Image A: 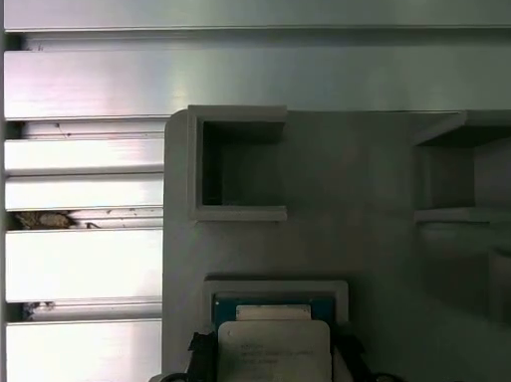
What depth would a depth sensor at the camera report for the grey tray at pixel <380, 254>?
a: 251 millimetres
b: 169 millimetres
b

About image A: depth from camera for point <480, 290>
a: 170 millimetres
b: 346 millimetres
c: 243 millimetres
a

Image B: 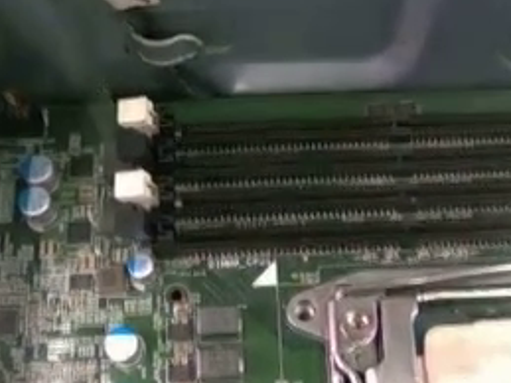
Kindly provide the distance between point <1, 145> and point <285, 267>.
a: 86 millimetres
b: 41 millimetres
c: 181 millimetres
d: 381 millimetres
a

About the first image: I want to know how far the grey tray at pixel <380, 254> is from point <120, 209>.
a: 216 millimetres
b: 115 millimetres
b

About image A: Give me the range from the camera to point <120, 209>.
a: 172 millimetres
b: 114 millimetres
a

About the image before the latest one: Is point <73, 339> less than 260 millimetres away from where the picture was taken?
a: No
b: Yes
b

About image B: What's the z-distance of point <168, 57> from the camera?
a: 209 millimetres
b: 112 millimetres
a

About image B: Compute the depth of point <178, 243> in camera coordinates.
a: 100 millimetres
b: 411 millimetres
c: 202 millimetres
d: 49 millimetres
c

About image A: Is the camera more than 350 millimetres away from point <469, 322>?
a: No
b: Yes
a

